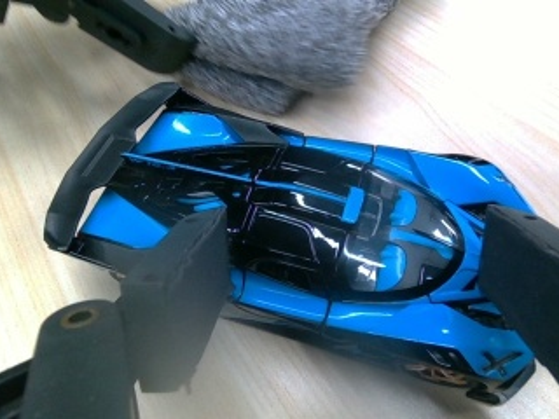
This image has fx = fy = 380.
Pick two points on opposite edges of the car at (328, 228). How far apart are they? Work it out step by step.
Physical span ≈ 12.5 cm
Opposite edges: (86, 148), (477, 278)
Span in the image = √((477 - 86)² + (278 - 148)²) = 412 px
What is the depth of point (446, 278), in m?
0.102
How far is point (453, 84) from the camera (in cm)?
17.5
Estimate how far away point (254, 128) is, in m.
0.129
